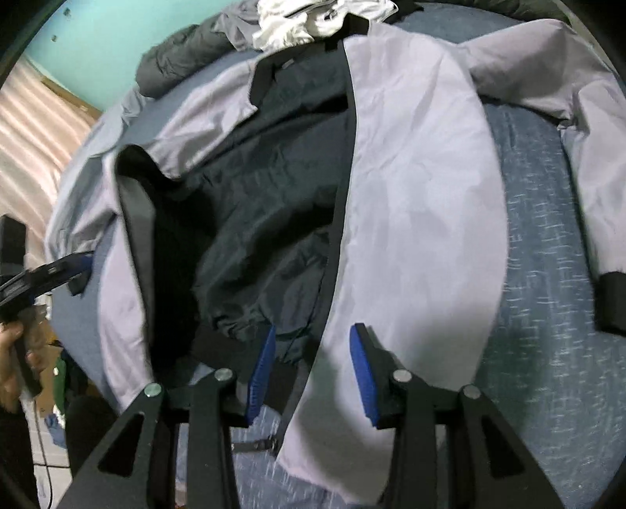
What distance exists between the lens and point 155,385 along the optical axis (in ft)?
0.222

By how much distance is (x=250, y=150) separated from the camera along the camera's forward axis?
236 mm

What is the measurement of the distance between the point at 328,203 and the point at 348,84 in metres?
0.146

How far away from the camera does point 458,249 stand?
0.363 ft

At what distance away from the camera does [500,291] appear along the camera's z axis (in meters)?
0.099

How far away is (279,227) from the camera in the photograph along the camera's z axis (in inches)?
6.69

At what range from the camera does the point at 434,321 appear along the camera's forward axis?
0.109 meters

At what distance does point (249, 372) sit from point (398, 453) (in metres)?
0.059

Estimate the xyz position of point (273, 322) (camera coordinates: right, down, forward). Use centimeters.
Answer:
(-2.8, 3.7, 16.7)

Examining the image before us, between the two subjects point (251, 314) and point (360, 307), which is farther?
point (251, 314)

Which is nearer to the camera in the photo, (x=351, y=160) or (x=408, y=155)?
(x=408, y=155)

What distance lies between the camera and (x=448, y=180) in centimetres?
12.6

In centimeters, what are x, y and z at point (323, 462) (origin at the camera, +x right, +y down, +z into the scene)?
(0.6, 11.4, 10.9)

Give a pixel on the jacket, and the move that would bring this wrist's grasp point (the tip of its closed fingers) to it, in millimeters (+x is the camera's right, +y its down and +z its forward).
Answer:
[422,195], offset (67, -83, 5)

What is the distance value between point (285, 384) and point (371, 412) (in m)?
0.095

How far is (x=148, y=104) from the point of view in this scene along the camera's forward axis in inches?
31.38

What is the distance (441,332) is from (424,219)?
0.065 meters

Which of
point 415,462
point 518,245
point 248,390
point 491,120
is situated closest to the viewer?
point 415,462
